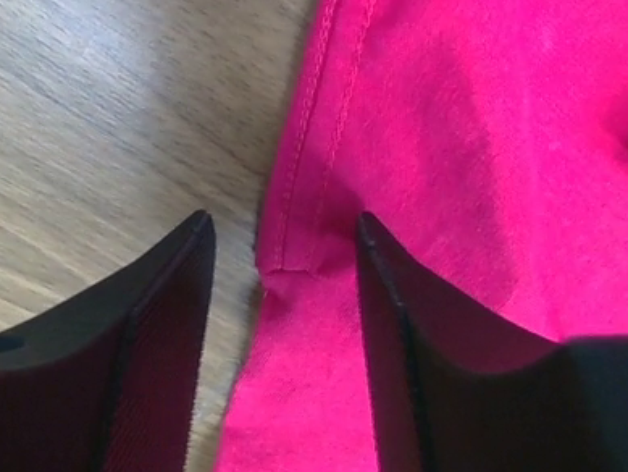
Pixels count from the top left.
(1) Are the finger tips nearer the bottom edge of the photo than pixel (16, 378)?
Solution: No
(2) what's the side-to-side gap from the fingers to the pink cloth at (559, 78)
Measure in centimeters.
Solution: 6.3 cm right
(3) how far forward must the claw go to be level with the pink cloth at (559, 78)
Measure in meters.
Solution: Approximately 0.021 m
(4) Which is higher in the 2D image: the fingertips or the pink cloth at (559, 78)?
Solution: The pink cloth at (559, 78)
